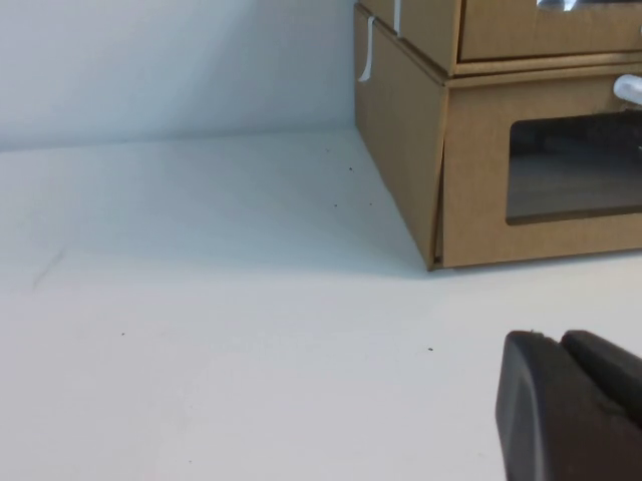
<question>What's the depth to the spot at (31, 305)?</question>
<answer>0.447 metres</answer>
<question>What's the depth to the spot at (118, 313)?</question>
<answer>0.434 metres</answer>
<question>What's the depth to the spot at (147, 61)?</question>
<answer>0.714 metres</answer>
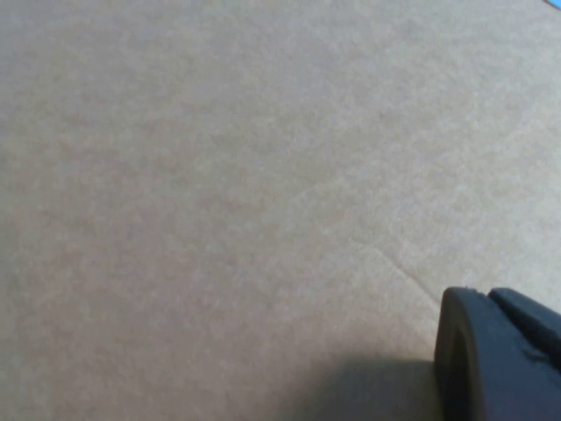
<question>What's the depth to the spot at (260, 150)?</question>
<answer>0.159 metres</answer>
<question>What's the depth to the spot at (330, 30)?</question>
<answer>0.200 metres</answer>
<question>What's the depth to the spot at (441, 285)?</question>
<answer>0.141 metres</answer>
